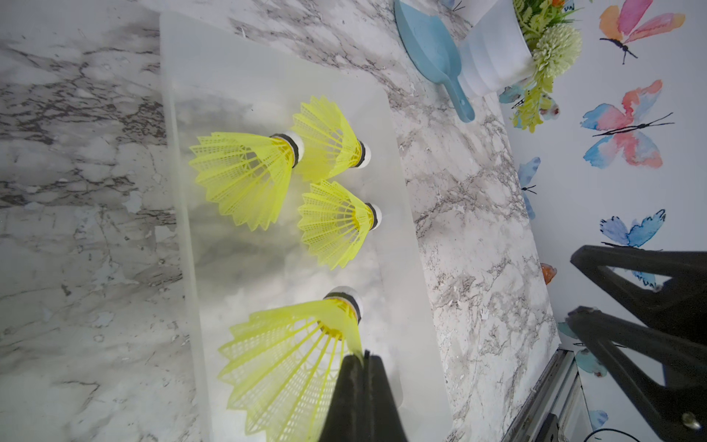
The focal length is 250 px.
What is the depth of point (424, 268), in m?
0.31
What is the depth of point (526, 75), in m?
0.41
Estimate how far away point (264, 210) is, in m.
0.17
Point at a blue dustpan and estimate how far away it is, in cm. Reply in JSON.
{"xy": [431, 39], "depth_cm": 42.1}
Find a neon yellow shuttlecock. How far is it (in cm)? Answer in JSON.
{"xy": [337, 221], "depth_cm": 21.1}
